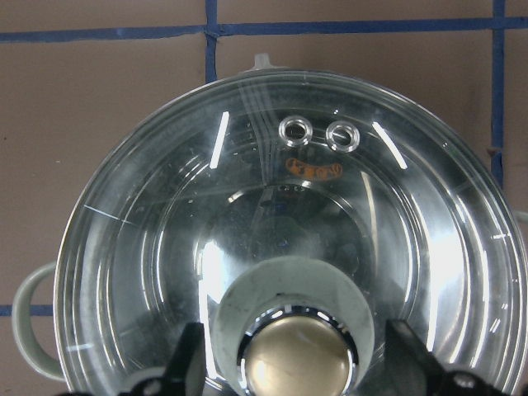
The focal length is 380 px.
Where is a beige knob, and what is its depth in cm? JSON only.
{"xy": [298, 356], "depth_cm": 13.4}
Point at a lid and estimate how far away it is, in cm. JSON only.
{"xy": [318, 179], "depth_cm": 25.3}
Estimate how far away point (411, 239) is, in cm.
24.9
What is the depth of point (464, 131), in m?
0.32
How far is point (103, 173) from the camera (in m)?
0.19
